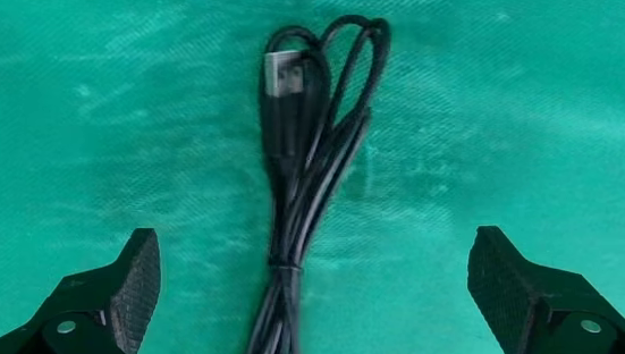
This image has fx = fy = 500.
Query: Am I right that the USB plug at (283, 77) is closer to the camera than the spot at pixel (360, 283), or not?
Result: Yep.
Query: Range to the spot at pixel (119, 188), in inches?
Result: ~6.8 in.
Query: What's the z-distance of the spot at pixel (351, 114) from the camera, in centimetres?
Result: ~17.4 cm.
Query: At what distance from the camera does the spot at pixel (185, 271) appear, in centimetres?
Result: ~18.4 cm.
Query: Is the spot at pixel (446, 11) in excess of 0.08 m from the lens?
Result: Yep.
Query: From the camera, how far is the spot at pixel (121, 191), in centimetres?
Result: ~17.3 cm.
